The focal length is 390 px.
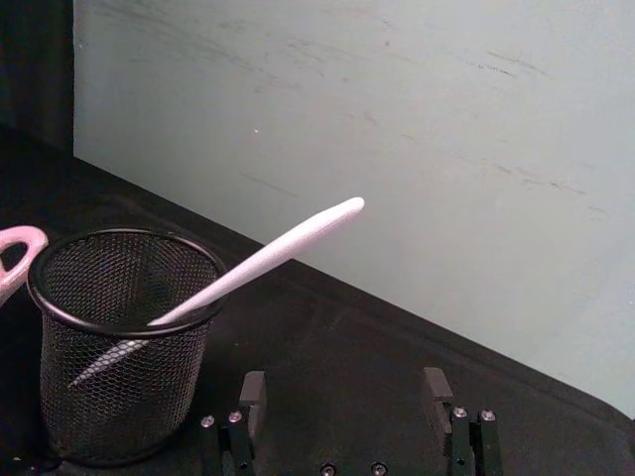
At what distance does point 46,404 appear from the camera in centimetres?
19.6

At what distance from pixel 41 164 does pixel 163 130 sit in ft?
1.19

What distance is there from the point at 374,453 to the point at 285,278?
197mm

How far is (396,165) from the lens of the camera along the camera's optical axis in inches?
26.76

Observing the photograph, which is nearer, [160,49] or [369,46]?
[369,46]

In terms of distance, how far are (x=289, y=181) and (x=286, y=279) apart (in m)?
0.37

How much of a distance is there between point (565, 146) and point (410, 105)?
244 millimetres

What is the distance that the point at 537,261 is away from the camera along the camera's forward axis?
0.67 metres

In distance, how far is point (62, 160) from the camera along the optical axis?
48.1 centimetres

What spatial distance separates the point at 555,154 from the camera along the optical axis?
601mm

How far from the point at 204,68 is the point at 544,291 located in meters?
0.73

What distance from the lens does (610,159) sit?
582 millimetres

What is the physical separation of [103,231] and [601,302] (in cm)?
75.8

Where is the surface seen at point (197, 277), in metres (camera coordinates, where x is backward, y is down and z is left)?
(-0.235, 0.023, 0.072)

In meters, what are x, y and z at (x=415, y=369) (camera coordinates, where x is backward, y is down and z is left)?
(-0.356, 0.119, -0.090)

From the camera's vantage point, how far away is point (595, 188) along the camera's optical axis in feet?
1.98

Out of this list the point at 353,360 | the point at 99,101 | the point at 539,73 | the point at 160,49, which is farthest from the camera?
the point at 99,101

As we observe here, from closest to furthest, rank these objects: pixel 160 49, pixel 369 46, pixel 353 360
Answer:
pixel 353 360 < pixel 369 46 < pixel 160 49

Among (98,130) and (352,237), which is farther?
(98,130)

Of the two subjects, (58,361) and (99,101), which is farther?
(99,101)

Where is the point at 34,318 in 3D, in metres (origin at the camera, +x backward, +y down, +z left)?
(-0.289, 0.060, 0.211)

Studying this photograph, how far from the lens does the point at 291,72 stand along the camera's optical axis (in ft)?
2.22

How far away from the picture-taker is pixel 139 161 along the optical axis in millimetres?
841
